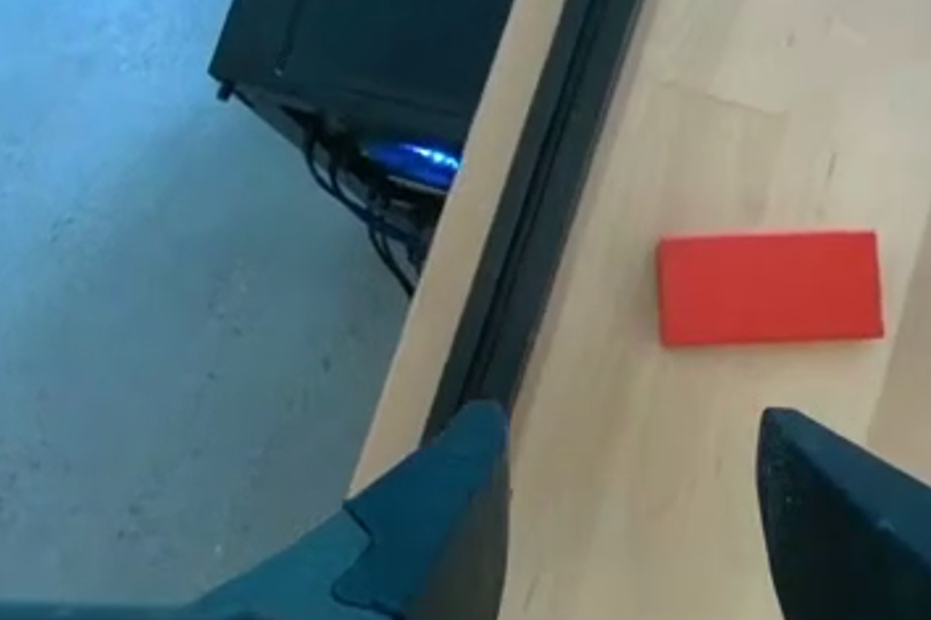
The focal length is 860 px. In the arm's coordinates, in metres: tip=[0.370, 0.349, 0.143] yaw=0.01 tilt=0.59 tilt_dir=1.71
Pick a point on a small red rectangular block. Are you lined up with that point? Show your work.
Small red rectangular block: pixel (753, 287)
Spot straight below the gripper: (641, 479)
Gap right in the image ≈ 0.033 m
Gap up in the image ≈ 0.052 m
Image right, in the arm's axes = (cos(yaw), sin(yaw)) = (cos(0.01), sin(0.01)) = (1.000, 0.010)
Image up, in the arm's axes = (-sin(yaw), cos(yaw)) = (-0.010, 1.000)
Move = gap right × image right + gap up × image up = 0.033 × (1.000, 0.010) + 0.052 × (-0.010, 1.000) = (0.032, 0.052) m
Target = tip + move = (0.370, 0.349) + (0.032, 0.052) = (0.402, 0.401) m
Length of the move = √(0.032² + 0.052²) = 0.061 m
Lined up (within 0.02 m)? 0.061 ≥ 0.02, so no
